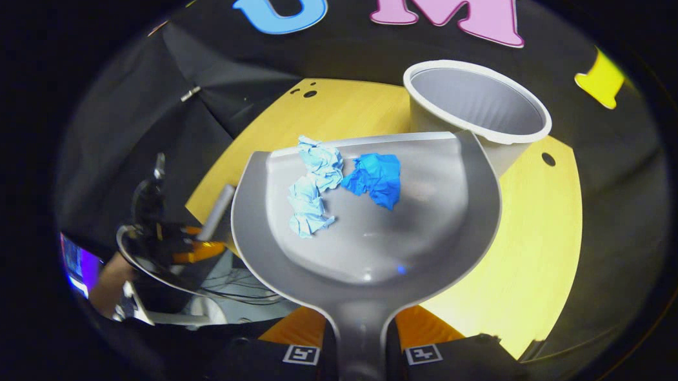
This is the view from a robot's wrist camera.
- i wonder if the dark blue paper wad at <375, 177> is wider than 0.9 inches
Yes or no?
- yes
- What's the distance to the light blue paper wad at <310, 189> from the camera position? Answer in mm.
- 166 millimetres
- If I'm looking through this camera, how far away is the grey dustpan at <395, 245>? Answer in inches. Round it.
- 6 inches
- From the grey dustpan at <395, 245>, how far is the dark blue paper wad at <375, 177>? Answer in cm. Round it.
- 6 centimetres
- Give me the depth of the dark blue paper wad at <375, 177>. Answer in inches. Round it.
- 6 inches
